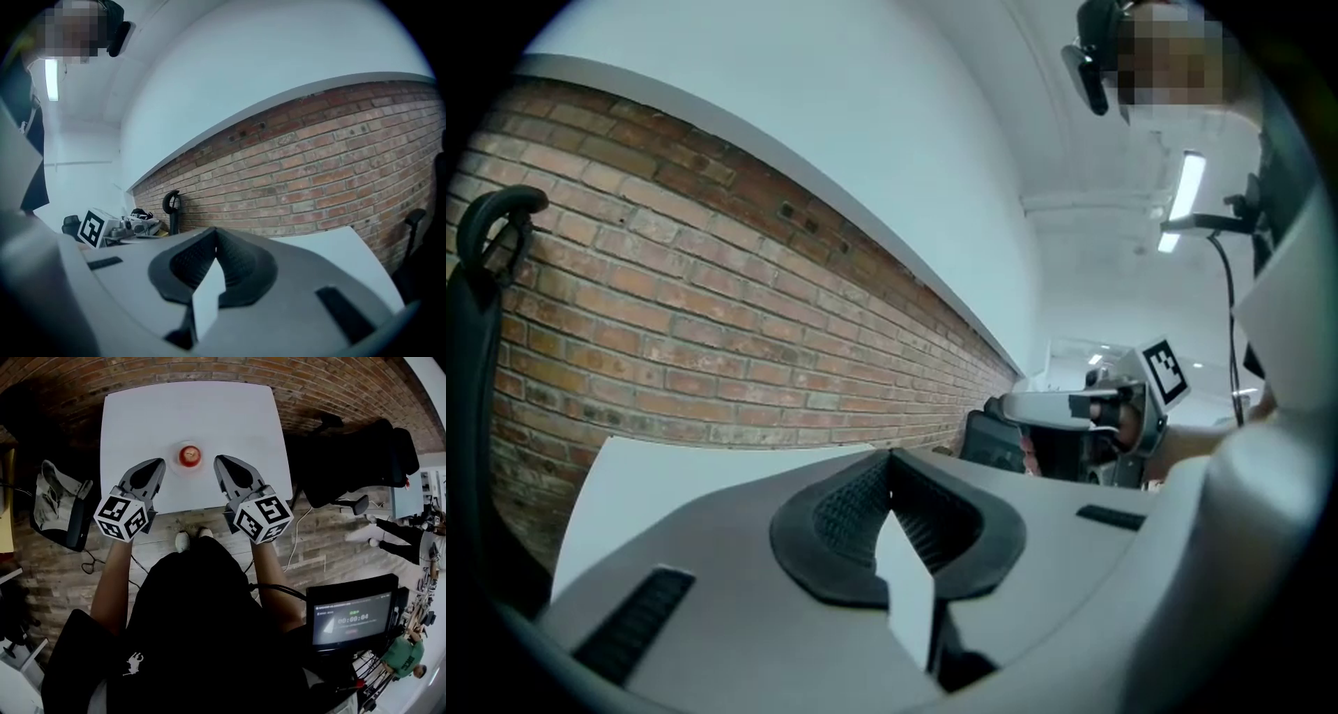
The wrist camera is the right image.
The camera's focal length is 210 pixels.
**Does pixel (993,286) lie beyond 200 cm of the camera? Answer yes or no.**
No

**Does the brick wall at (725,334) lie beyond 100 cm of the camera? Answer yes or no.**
No

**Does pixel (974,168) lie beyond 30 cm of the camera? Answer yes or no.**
Yes

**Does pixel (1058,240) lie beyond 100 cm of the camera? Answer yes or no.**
Yes

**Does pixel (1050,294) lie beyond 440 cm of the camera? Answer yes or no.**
No

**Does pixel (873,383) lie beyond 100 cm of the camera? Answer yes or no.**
No

